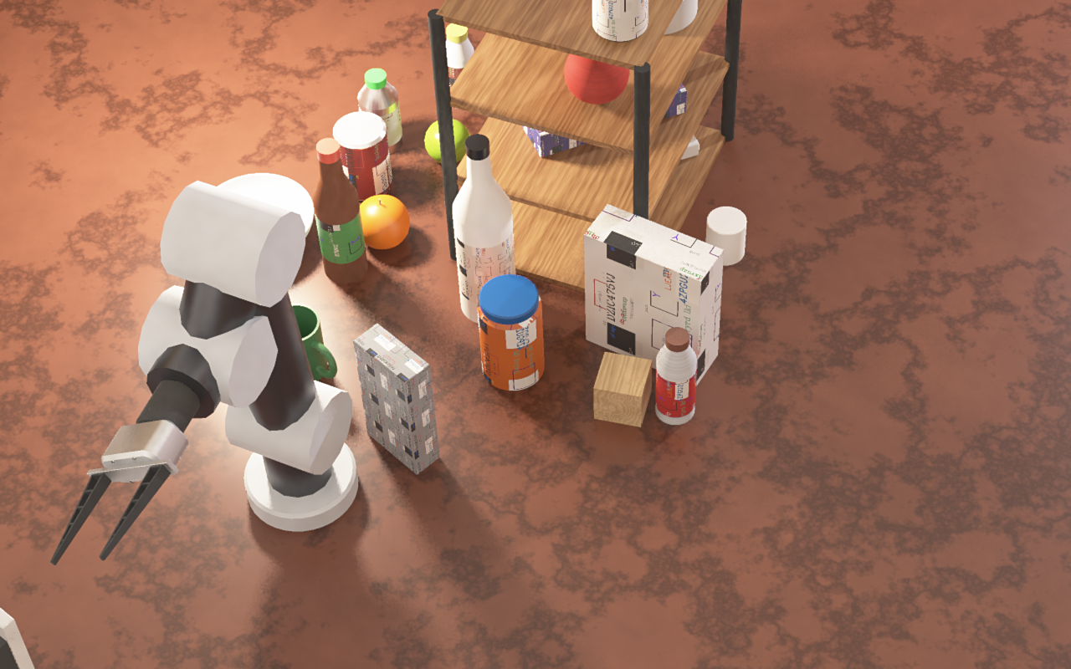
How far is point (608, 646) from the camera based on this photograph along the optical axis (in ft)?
7.833

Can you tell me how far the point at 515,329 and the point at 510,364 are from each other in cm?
6.6

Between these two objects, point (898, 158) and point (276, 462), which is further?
point (898, 158)

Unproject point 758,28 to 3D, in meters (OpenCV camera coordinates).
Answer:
(0.338, -0.463, 3.085)

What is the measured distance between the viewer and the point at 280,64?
10.060 feet

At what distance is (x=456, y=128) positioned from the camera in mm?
2881

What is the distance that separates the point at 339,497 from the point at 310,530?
0.057 m

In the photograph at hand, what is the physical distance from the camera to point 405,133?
2961 millimetres

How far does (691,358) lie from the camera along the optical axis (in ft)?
8.272

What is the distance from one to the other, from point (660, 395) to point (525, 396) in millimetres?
184

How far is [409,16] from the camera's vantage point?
10.267 feet

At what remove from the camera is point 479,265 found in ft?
8.623

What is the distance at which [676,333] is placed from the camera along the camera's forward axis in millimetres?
2506

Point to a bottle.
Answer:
(675, 378)

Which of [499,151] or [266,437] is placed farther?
[499,151]

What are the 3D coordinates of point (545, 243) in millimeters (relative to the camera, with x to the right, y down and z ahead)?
(14, -125, 2798)

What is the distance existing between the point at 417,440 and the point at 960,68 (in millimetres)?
1062

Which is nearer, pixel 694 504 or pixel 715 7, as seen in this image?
pixel 694 504
